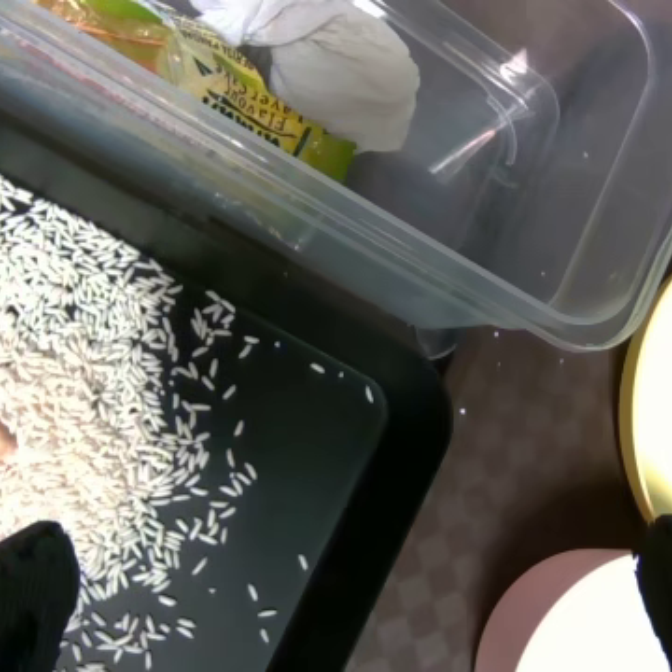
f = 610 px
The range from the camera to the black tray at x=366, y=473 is 23.8 centimeters.
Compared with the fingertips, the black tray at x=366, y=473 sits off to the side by 0.6 centimeters right.
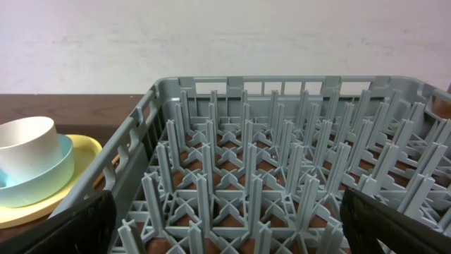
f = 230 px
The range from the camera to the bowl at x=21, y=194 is 27.9 centimeters.
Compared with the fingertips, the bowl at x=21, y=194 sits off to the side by 24.9 centimeters left.
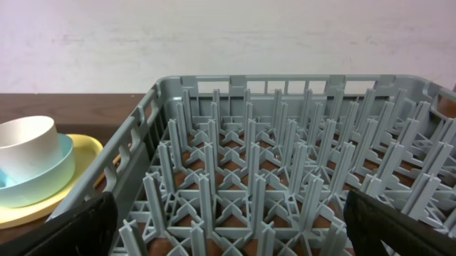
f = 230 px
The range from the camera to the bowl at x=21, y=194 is 27.9 centimeters.
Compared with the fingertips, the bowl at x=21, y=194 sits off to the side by 25.0 centimeters left.
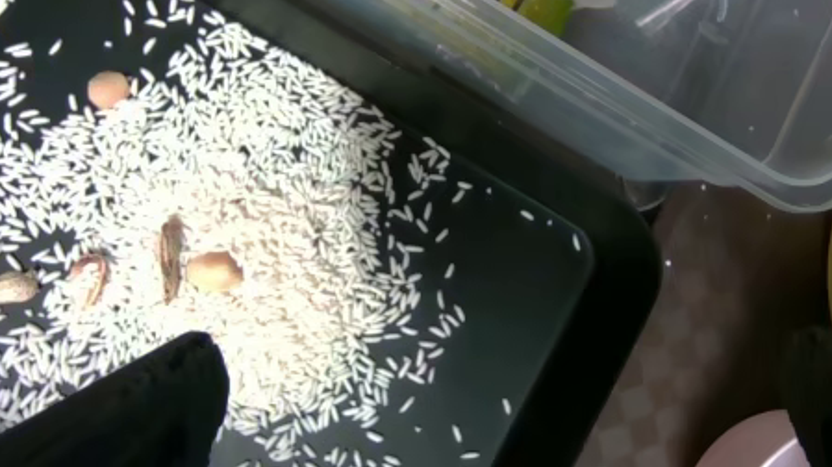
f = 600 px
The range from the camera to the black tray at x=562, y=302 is 24.0 centimeters.
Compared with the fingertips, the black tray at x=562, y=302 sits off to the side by 2.6 centimeters right.
